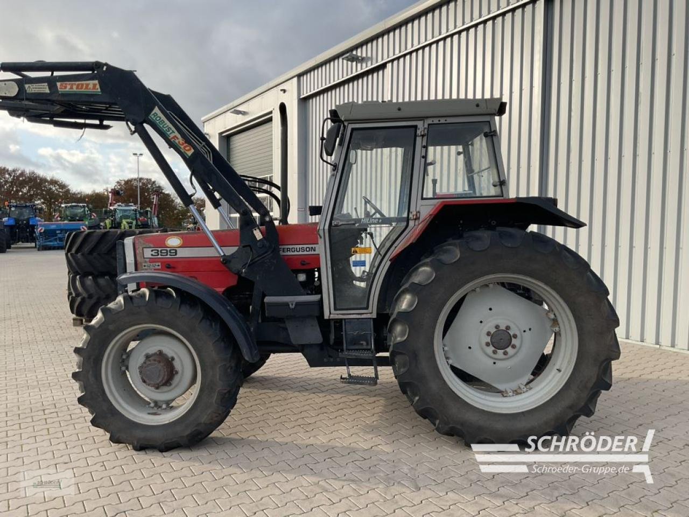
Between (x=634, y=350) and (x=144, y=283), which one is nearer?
(x=144, y=283)

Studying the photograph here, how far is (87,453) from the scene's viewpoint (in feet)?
11.5

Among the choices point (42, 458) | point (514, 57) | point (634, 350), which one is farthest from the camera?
point (514, 57)

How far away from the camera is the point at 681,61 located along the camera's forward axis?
19.5ft

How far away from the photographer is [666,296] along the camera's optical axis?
20.3ft

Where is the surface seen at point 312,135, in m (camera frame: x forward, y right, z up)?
(13.10, -0.84, 3.20)

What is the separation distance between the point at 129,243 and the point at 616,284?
599cm

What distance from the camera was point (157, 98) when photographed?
3814mm

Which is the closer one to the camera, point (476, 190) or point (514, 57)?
point (476, 190)

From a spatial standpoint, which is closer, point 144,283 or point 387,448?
point 387,448

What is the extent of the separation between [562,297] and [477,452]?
1207 mm

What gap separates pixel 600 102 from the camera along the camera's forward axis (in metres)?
6.74

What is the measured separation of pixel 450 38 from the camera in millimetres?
8578

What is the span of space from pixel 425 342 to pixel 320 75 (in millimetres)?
10228

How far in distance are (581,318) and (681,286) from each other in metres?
3.60

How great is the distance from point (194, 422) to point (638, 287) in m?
5.73

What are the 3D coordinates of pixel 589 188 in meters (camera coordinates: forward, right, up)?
(6.92, 3.38, 0.96)

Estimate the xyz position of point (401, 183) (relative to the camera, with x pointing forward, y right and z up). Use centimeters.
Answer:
(373, 43, 56)

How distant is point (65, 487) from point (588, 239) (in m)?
6.66

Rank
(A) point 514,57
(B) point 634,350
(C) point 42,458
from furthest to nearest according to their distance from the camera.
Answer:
(A) point 514,57
(B) point 634,350
(C) point 42,458

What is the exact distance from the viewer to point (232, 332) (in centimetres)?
351

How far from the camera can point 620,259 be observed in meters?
6.63

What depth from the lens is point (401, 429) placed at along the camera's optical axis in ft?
12.7
